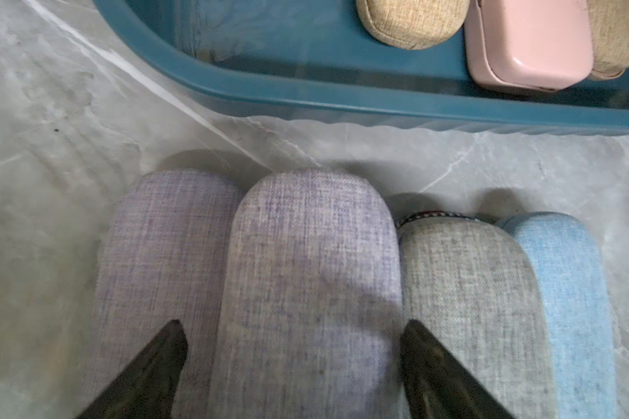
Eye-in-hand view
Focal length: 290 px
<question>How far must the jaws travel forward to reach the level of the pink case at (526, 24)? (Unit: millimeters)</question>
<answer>124 mm ahead.</answer>
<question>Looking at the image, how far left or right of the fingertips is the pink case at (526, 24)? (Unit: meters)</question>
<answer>Best guess: 0.135 m to the right.</answer>
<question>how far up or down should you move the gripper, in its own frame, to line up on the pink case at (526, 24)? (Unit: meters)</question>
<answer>Move the gripper 0.084 m up.</answer>
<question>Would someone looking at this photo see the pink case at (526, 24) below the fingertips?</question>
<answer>No.</answer>
